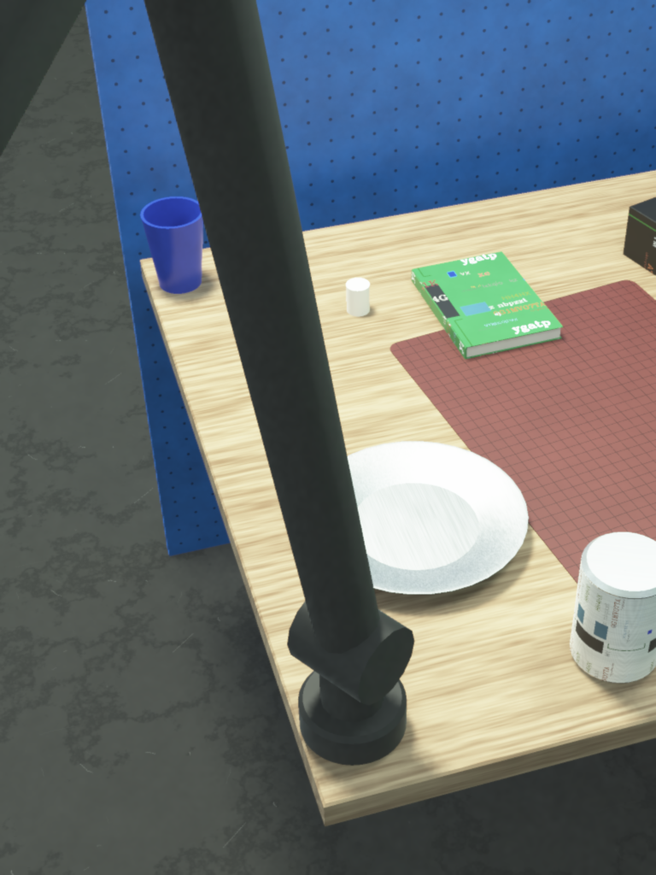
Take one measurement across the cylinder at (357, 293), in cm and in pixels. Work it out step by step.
True span: about 4.3 cm
Opposite edges: (357, 278), (357, 315)
Span in the image = 315 - 278 = 37 px
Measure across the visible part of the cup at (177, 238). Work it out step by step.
True span: about 11.4 cm
Opposite edges: (166, 197), (191, 290)
Span in the image = sqrt((191 - 166)^2 + (290 - 197)^2) = 96 px
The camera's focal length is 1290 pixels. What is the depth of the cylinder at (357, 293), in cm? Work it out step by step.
Distance from the camera = focal length * true span / span in the image = 1290 * 4.3 / 37 = 149.9 cm
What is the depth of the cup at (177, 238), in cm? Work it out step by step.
Distance from the camera = focal length * true span / span in the image = 1290 * 11.4 / 96 = 153.2 cm
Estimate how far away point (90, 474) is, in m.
2.244
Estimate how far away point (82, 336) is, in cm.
257.0
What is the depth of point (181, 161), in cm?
166.4
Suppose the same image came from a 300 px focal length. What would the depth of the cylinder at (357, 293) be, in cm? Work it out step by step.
Distance from the camera = focal length * true span / span in the image = 300 * 4.3 / 37 = 34.9 cm
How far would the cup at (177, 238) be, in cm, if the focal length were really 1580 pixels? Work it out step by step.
Distance from the camera = focal length * true span / span in the image = 1580 * 11.4 / 96 = 187.6 cm
